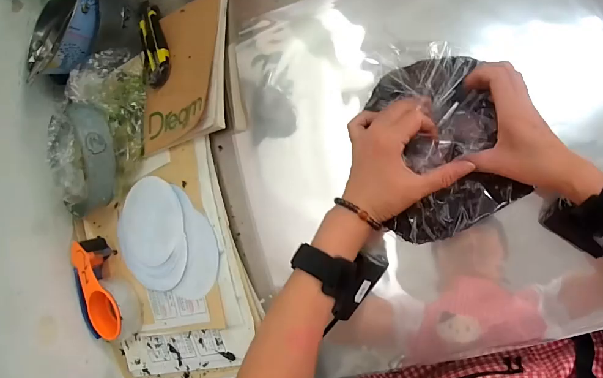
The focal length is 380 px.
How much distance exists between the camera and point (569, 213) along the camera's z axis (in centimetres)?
27.9

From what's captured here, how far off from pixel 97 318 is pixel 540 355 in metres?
0.644

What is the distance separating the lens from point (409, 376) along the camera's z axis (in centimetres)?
44.4

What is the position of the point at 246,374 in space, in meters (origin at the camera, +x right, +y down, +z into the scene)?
(-0.053, 0.148, 0.285)

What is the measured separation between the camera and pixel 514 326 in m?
0.418

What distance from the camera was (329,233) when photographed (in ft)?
1.103

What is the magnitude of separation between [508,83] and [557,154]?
77 millimetres

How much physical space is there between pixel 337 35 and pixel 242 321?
0.359 m

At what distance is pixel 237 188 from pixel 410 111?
0.232 meters

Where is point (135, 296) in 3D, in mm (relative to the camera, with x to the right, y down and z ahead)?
(-271, 147, 537)

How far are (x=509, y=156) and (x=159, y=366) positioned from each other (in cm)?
56.8

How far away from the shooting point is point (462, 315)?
473 millimetres

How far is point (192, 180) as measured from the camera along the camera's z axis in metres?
0.480

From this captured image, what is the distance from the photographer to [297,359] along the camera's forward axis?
292 mm

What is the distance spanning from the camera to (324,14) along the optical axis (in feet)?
1.396

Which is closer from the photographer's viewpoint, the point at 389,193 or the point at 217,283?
the point at 389,193

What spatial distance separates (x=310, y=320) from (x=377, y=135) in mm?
174

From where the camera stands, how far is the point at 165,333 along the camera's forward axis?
0.516m

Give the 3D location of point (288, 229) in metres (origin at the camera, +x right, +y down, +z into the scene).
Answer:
(-0.015, 0.048, 0.447)
